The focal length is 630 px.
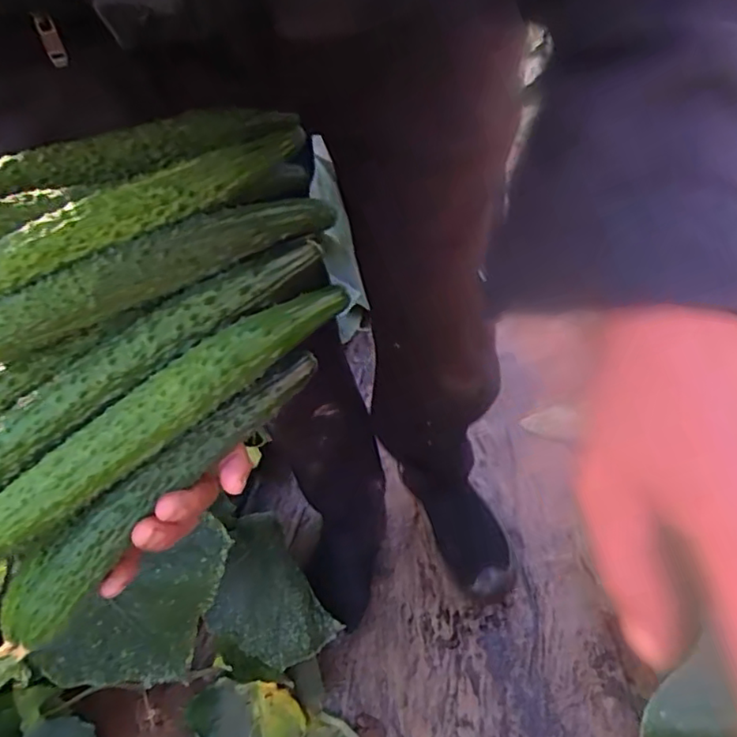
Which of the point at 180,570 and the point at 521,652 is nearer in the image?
the point at 180,570

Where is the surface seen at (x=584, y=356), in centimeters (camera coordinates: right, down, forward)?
(40.8, -1.9, 120.7)

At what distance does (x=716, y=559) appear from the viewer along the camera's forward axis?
21.6cm

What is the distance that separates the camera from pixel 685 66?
0.272m

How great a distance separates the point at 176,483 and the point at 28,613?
10.3cm

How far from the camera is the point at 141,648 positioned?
676 millimetres

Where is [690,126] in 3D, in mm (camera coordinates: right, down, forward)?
(129, -96, 263)

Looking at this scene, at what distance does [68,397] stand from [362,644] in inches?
28.00

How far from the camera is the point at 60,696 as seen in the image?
81.2cm

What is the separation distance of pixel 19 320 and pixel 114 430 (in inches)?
2.87

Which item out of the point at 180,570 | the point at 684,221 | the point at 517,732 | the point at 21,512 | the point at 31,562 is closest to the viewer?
the point at 684,221

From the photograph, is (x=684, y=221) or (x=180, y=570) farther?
(x=180, y=570)

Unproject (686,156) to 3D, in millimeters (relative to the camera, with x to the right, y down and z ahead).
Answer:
(127, -84, 261)

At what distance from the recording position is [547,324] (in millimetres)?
1246

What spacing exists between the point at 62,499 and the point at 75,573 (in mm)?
42

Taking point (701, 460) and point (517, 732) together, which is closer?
point (701, 460)

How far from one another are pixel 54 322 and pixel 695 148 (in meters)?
0.309

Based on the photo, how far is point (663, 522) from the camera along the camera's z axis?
23.1 cm

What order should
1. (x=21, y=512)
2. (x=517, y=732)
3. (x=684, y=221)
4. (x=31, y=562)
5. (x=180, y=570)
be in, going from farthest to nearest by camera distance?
(x=517, y=732)
(x=180, y=570)
(x=31, y=562)
(x=21, y=512)
(x=684, y=221)

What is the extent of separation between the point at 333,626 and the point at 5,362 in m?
0.630

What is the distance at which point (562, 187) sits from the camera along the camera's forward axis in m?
0.298

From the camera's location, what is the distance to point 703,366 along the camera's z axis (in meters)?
0.237

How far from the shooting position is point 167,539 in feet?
1.129
